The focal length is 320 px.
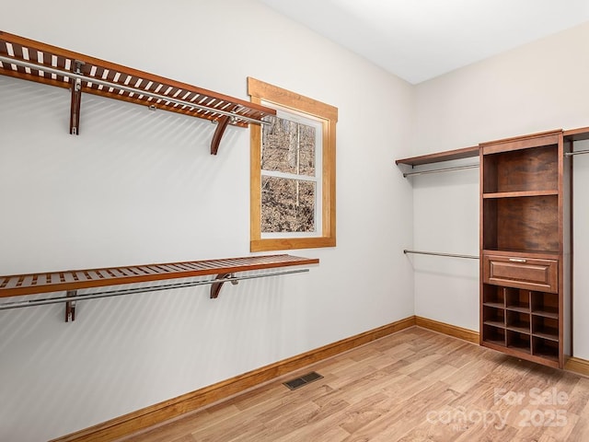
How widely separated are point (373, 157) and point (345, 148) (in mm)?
394

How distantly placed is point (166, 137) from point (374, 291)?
2271 millimetres

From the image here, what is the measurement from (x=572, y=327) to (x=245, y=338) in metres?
2.52

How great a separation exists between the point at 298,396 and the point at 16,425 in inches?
57.1

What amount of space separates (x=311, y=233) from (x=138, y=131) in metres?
1.49

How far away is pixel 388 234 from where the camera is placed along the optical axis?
3.27 m

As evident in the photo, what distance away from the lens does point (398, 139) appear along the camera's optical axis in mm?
3404

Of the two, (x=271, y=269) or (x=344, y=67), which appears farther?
(x=344, y=67)

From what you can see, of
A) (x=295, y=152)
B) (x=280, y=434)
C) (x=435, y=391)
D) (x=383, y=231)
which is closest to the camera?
(x=280, y=434)

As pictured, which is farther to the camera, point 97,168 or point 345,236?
point 345,236

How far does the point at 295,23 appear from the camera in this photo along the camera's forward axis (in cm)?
249

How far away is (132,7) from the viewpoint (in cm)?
172

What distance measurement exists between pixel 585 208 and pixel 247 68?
2700 mm

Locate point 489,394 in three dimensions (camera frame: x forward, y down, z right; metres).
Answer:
(2.13, 1.14, 1.28)

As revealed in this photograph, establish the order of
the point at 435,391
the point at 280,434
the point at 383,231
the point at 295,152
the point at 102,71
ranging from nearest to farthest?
the point at 102,71 → the point at 280,434 → the point at 435,391 → the point at 295,152 → the point at 383,231

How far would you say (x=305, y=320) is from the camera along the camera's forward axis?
2537mm

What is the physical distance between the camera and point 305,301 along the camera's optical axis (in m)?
2.54

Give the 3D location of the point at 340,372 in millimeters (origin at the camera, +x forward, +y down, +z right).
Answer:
(2447, 1145, 351)

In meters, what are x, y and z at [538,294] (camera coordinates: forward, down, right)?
(2.57, 0.58, 1.94)

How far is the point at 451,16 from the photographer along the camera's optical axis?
2.41 m

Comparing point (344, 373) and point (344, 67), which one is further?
point (344, 67)

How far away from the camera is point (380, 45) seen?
2.83m

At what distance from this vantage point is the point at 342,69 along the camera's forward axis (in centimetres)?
285
